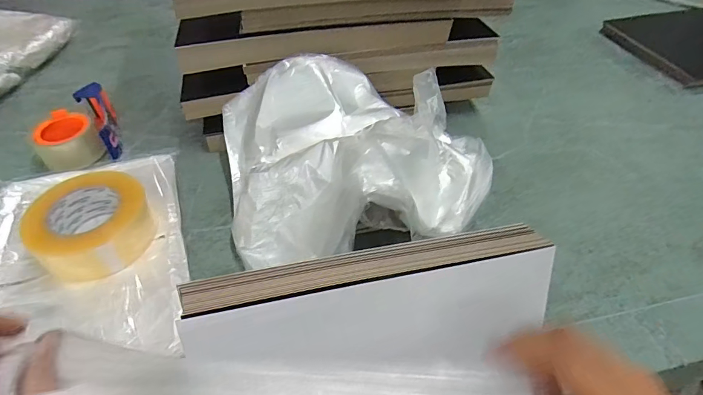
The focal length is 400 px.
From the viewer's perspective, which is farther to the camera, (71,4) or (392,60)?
(71,4)

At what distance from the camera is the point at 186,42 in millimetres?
565

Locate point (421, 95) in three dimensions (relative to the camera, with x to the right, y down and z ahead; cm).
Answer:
(7.5, -11.0, 44.0)

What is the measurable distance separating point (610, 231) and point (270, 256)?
1.389ft

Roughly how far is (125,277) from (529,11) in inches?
39.82

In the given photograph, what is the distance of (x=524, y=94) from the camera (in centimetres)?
76.9

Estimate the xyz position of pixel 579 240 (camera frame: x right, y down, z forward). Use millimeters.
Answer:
(284, 54, 511)

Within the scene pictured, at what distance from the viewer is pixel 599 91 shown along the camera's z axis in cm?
74.6

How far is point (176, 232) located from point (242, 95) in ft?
0.691

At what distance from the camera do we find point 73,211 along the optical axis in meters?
0.504

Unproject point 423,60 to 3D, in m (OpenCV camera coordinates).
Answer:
(0.111, -0.212, 0.626)

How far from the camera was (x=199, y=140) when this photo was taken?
2.193 ft

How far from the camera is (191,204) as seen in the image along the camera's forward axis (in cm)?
55.6

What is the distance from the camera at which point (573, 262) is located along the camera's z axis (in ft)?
1.624

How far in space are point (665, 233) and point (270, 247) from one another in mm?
484

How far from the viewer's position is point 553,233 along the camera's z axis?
51.7cm

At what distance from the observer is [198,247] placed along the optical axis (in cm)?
50.5

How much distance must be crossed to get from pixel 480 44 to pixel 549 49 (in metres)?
0.330

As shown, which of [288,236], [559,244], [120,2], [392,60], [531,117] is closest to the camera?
[288,236]

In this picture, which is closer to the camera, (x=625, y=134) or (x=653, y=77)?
(x=625, y=134)

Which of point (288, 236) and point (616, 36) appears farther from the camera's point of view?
point (616, 36)

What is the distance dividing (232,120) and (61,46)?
597 mm

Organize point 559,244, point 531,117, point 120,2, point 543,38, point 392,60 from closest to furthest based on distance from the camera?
point 559,244
point 392,60
point 531,117
point 543,38
point 120,2
